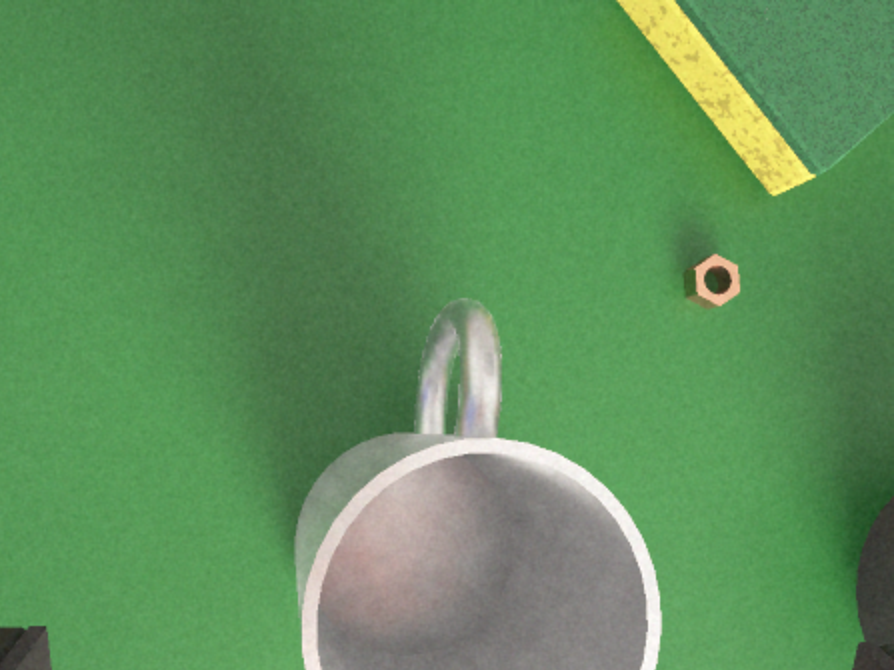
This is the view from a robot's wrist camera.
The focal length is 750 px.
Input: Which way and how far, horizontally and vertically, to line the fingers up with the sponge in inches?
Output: right by 4.8 in and up by 3.6 in
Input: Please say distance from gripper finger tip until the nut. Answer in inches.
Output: about 8.6 in
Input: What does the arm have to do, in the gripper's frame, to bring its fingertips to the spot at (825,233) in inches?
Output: right by 6.1 in, up by 1.6 in and forward by 7.9 in
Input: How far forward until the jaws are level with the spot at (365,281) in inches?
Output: about 6.8 in
